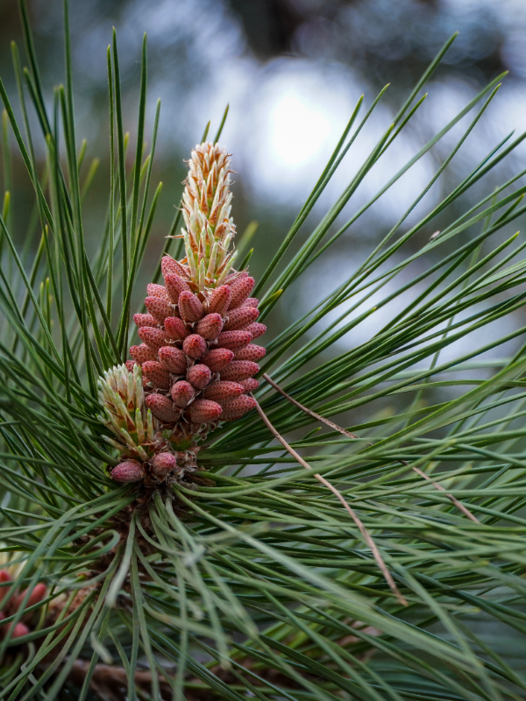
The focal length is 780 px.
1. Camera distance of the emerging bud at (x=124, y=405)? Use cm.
20.0 centimetres
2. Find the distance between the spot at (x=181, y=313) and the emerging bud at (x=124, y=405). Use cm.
2.8 centimetres
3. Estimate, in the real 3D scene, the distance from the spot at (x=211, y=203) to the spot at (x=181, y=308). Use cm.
3.2 centimetres
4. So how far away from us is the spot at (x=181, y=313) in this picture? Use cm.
20.4 centimetres
